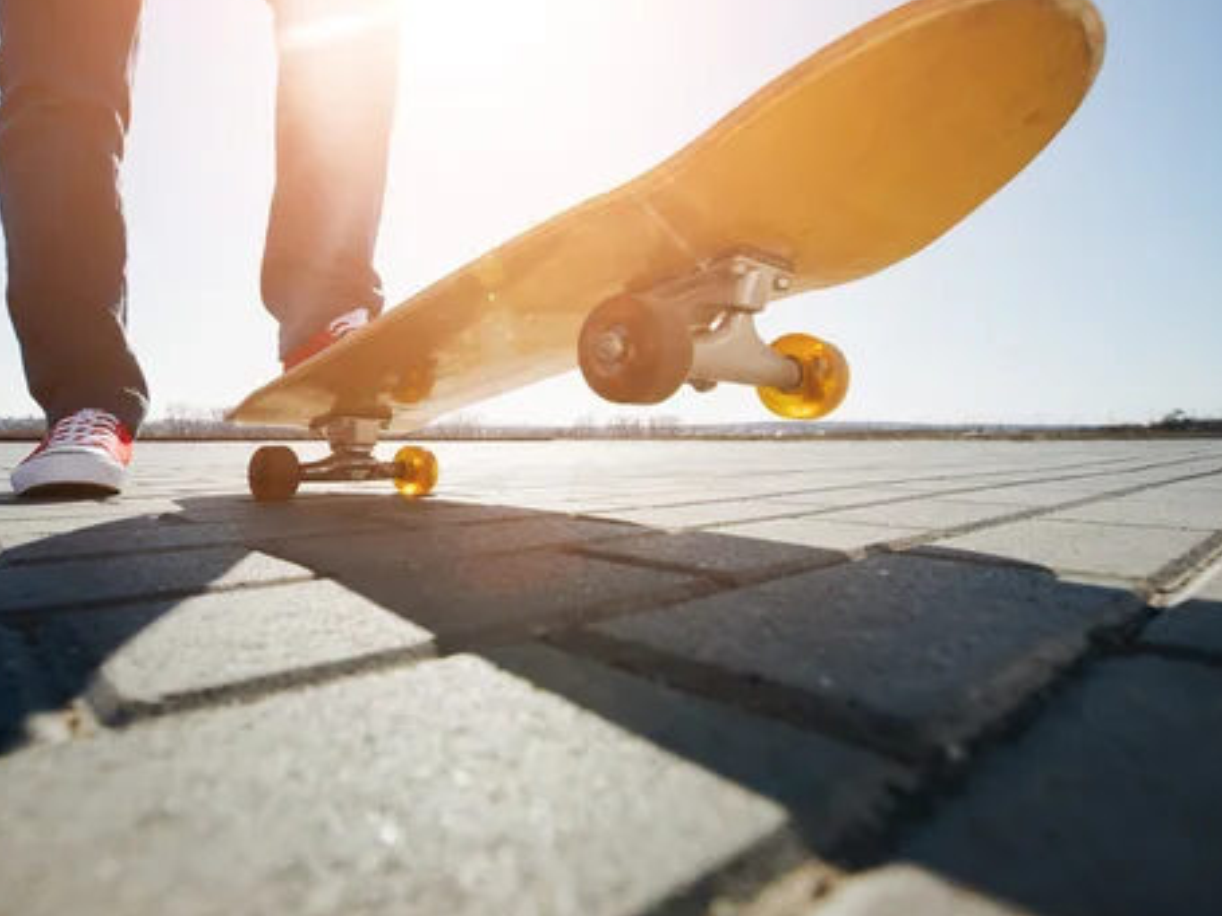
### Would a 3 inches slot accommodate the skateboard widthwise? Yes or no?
No

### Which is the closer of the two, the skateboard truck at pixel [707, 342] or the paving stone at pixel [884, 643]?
paving stone

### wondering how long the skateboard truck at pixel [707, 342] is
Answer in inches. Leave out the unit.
6.4

